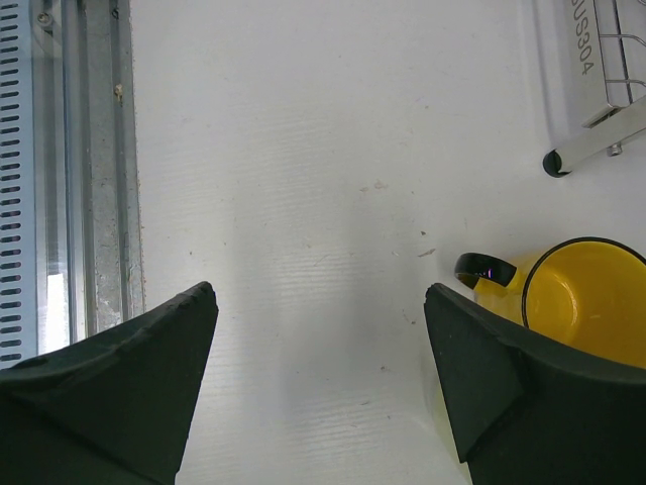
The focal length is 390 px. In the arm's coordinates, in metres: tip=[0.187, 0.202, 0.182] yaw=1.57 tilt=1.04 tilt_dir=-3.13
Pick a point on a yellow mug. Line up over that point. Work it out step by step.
Yellow mug: at (577, 293)
Going straight down, the gripper lands at: (325, 299)
Offset right in the picture ~ 0.195 m
Offset up in the picture ~ 0.005 m
Picture right, in the arm's axes = (cos(yaw), sin(yaw)) = (cos(1.57), sin(1.57)) = (0.001, 1.000)
Picture up, in the arm's axes = (-sin(yaw), cos(yaw)) = (-1.000, 0.001)
Move = offset right * picture right + offset up * picture up = 0.195 * (0.001, 1.000) + 0.005 * (-1.000, 0.001) = (-0.005, 0.195) m
Target = tip + move = (0.187, 0.202) + (-0.005, 0.195) = (0.182, 0.397) m
Distance to move = sqrt((-0.005)**2 + 0.195**2) = 0.195 m
Lined up already (within 0.02 m)? 0.195 >= 0.02, so no
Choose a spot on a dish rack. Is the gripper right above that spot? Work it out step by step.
Dish rack: at (607, 51)
Going straight down, the gripper lands at: (325, 299)
Offset right in the picture ~ 0.200 m
Offset up in the picture ~ 0.175 m
Picture right, in the arm's axes = (cos(yaw), sin(yaw)) = (cos(1.57), sin(1.57)) = (0.001, 1.000)
Picture up, in the arm's axes = (-sin(yaw), cos(yaw)) = (-1.000, 0.001)
Move = offset right * picture right + offset up * picture up = 0.200 * (0.001, 1.000) + 0.175 * (-1.000, 0.001) = (-0.175, 0.200) m
Target = tip + move = (0.187, 0.202) + (-0.175, 0.200) = (0.012, 0.402) m
Distance to move = sqrt((-0.175)**2 + 0.200**2) = 0.266 m
Lined up (within 0.02 m)? 0.266 >= 0.02, so no
